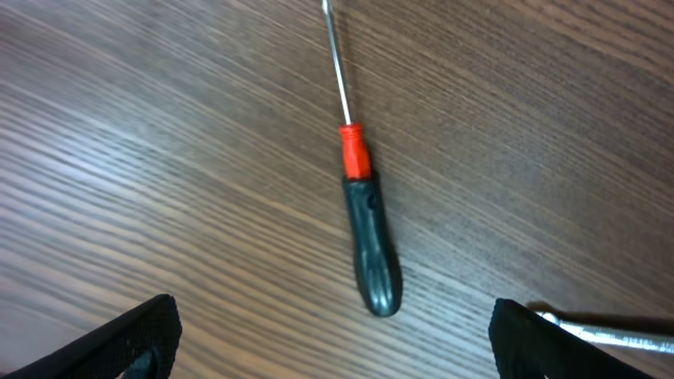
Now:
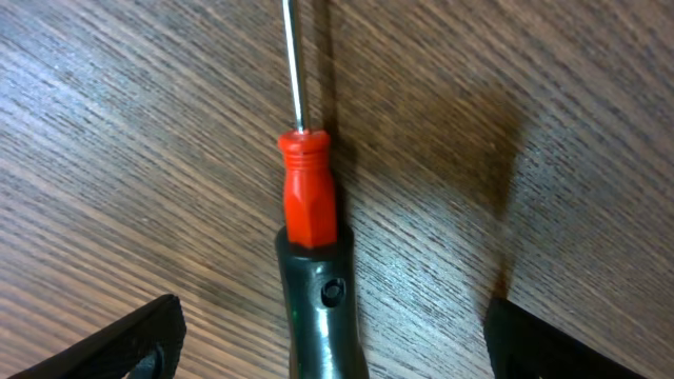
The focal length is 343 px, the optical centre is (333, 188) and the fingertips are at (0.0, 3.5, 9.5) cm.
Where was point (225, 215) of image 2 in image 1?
[311, 178]
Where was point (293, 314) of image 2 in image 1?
[352, 216]
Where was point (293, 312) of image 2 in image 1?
[352, 214]
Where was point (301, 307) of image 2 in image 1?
[356, 209]
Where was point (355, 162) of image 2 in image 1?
[377, 138]
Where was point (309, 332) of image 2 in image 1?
[362, 224]
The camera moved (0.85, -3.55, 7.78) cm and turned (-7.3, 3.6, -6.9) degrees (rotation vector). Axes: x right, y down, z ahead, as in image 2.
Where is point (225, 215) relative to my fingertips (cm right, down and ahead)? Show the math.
In image 1: (311, 178)
Lens distortion: small
With the camera's turn undone = (311, 178) rotated by (7.3, -3.6, 6.9) degrees = (293, 130)
Shift in y = 130 − 215 = -85 px
Pixels from centre = 130 − 188 = -58 px
Depth = (focal length × move down − pixels from centre × move ahead) / shift = (343 × (-3.55) − (-58) × 7.78) / (-85) = (-1217.65 − (-451.24)) / (-85) = -766.41 / (-85) = 9.0 cm
Right of the camera = (x − centre x) × depth / focal length = (225 − 333) × 9.0 / 343 = -2.8 cm
Down from the camera = (y − centre y) × depth / focal length = (215 − 188) × 9.0 / 343 = 0.7 cm
From the fingertips = (right, down, depth) − fingertips = (-2.8, 0.7, 9.0) − (0.0, 3.5, 9.5) = (-2.8, -2.8, -0.5) cm
Would the fingertips close on that exact spot? no
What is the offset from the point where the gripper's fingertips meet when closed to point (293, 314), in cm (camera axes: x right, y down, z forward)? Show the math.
In image 1: (352, 216)
Lens distortion: small
With the camera's turn undone = (352, 216) rotated by (7.3, -3.6, 6.9) degrees = (330, 173)
Shift in y = 173 − 314 = -141 px
Pixels from centre = 173 − 188 = -15 px
Depth = (focal length × move down − pixels from centre × move ahead) / shift = (343 × (-3.55) − (-15) × 7.78) / (-141) = (-1217.65 − (-116.7)) / (-141) = -1100.95 / (-141) = 7.8 cm
Right of the camera = (x − centre x) × depth / focal length = (293 − 333) × 7.8 / 343 = -0.9 cm
Down from the camera = (y − centre y) × depth / focal length = (314 − 188) × 7.8 / 343 = 2.9 cm
From the fingertips = (right, down, depth) − fingertips = (-0.9, 2.9, 7.8) − (0.0, 3.5, 9.5) = (-0.9, -0.6, -1.7) cm
Would the fingertips close on that exact spot? maybe
